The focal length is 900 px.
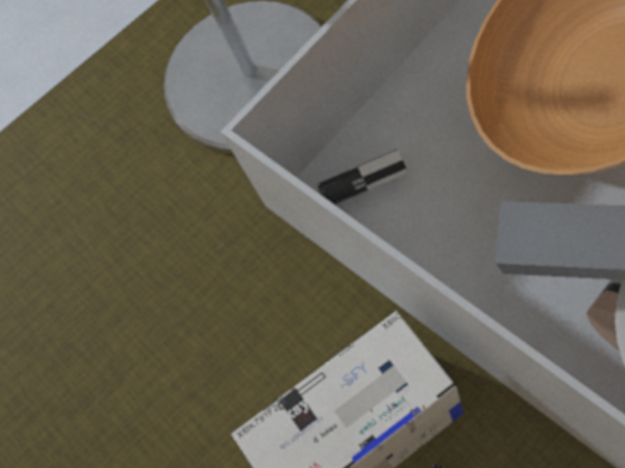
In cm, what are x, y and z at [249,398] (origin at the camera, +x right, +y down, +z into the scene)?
(-4.5, 12.1, 67.5)

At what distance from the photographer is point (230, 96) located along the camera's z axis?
77.0 centimetres

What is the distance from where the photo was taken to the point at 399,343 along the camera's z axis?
0.583 m

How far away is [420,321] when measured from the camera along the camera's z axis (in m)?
0.670

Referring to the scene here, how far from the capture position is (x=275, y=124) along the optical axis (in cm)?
66.7

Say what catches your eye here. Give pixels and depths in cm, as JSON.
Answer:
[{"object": "battery", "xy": [363, 177], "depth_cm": 70.3}, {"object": "bowl", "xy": [603, 48], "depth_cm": 62.5}, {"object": "box", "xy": [349, 423], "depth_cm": 57.0}]

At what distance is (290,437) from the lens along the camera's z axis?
0.574 meters

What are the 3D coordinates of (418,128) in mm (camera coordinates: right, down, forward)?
(87, -87, 733)

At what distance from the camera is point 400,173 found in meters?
0.706

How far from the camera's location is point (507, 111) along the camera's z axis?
25.12 inches

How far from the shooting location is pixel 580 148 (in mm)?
600
